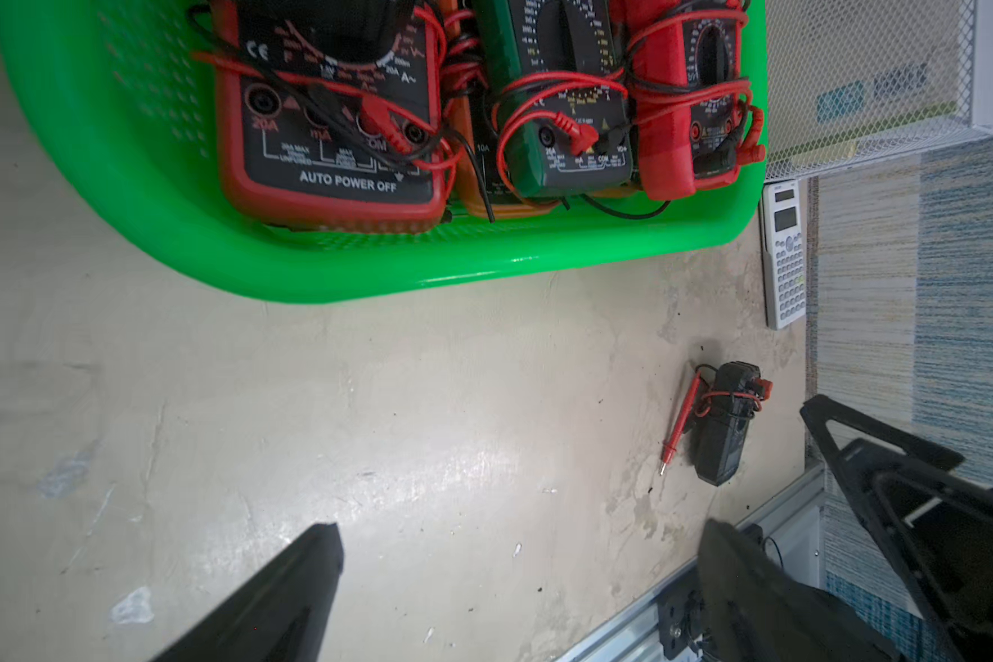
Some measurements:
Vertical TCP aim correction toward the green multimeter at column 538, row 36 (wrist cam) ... up
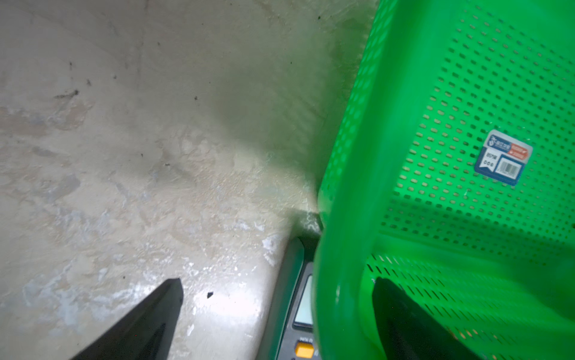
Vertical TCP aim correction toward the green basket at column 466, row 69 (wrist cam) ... up
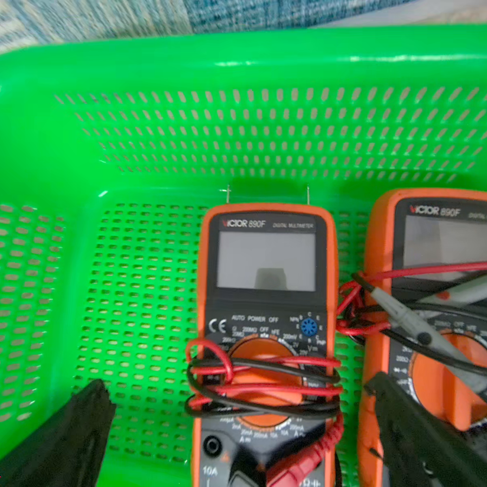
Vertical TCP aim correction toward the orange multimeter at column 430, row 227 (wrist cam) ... up
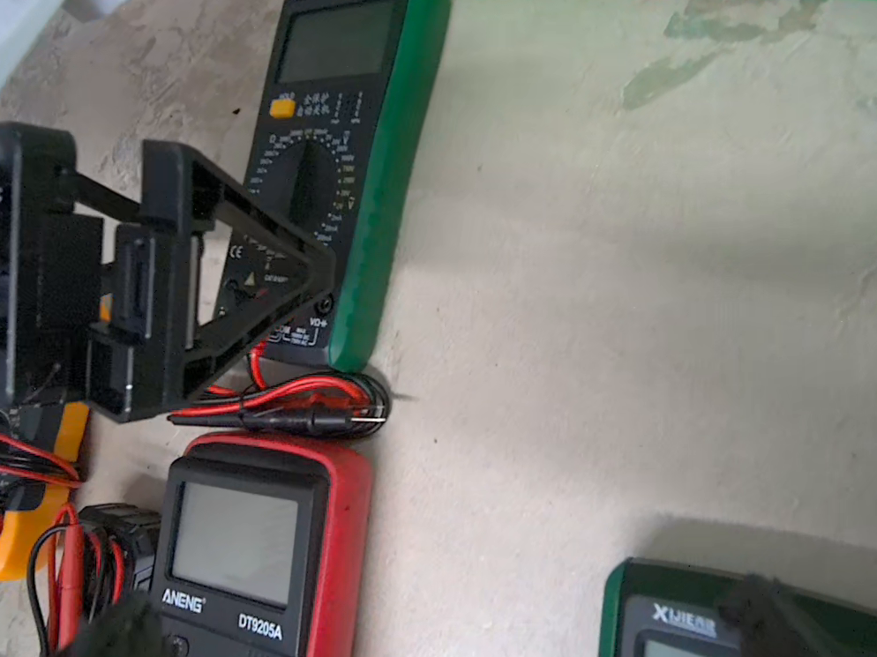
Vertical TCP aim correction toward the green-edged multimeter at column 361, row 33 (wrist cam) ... up
